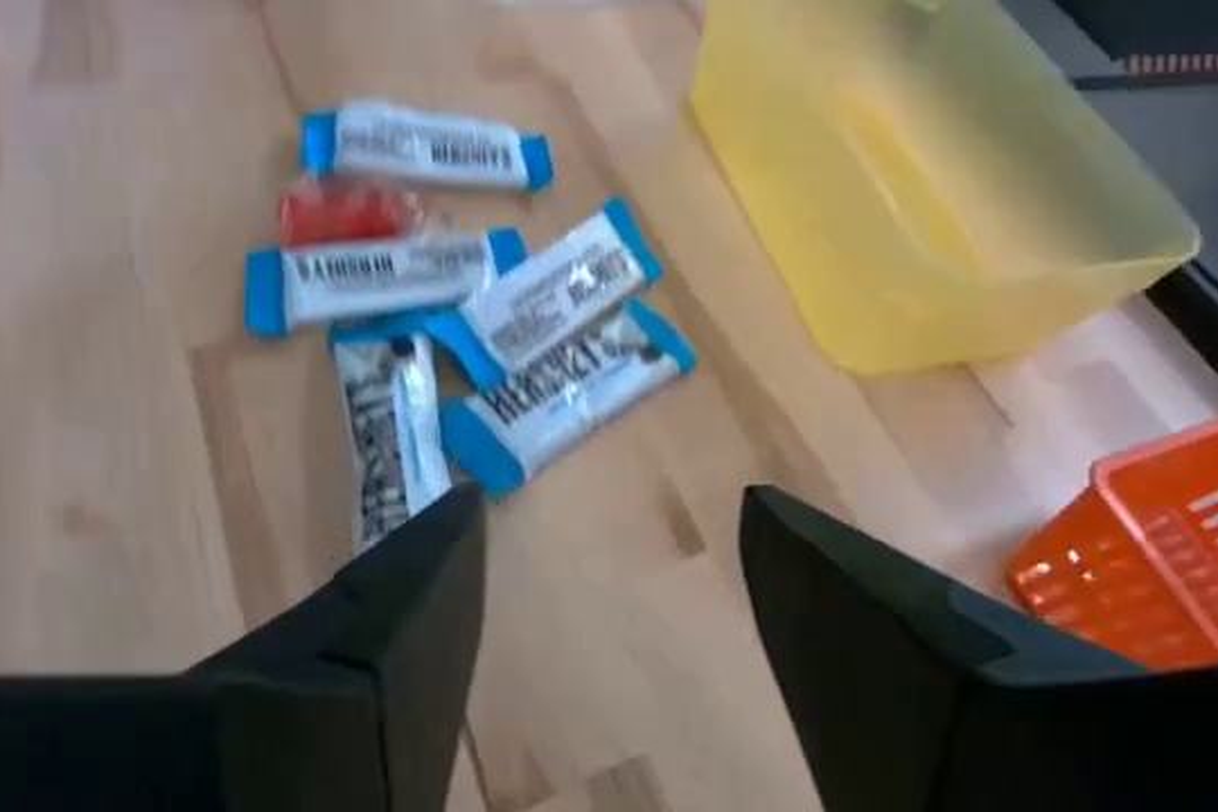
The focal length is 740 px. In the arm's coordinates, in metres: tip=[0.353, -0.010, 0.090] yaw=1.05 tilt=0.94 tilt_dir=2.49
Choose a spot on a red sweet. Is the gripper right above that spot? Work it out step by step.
Red sweet: pixel (334, 210)
Spot straight below the gripper: (536, 676)
Offset right in the picture: about -0.074 m
Offset up in the picture: about 0.141 m
Picture right, in the arm's axes = (cos(yaw), sin(yaw)) = (cos(1.05), sin(1.05)) = (0.498, 0.867)
Picture up, in the arm's axes = (-sin(yaw), cos(yaw)) = (-0.867, 0.498)
Move = offset right * picture right + offset up * picture up = -0.074 * (0.498, 0.867) + 0.141 * (-0.867, 0.498) = (-0.159, 0.006) m
Target = tip + move = (0.353, -0.010) + (-0.159, 0.006) = (0.194, -0.004) m
Length of the move = sqrt((-0.159)^2 + 0.006^2) = 0.159 m
Lined up (within 0.02 m)? 0.159 >= 0.02, so no
